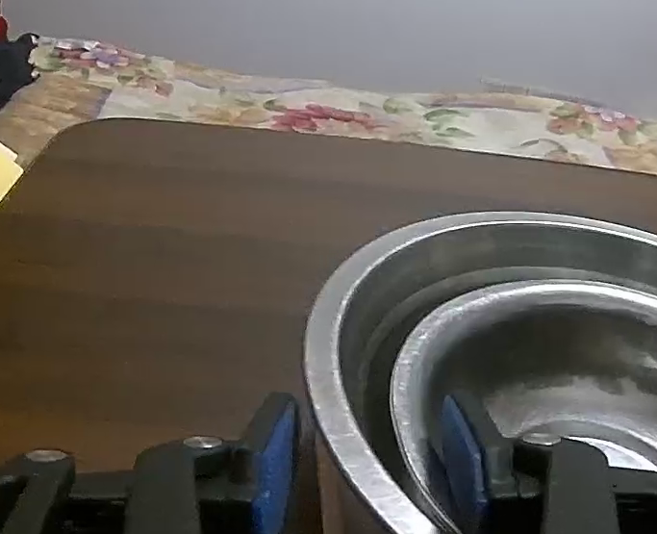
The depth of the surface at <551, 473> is 9 cm.
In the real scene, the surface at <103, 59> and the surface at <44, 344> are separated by 120 cm, point to point.
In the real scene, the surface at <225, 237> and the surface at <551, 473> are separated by 28 cm, point to point.
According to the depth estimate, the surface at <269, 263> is 34 cm from the camera.
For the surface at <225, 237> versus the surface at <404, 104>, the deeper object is the surface at <404, 104>.
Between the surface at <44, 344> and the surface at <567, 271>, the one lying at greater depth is the surface at <44, 344>.
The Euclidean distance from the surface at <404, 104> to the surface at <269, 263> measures 117 cm.
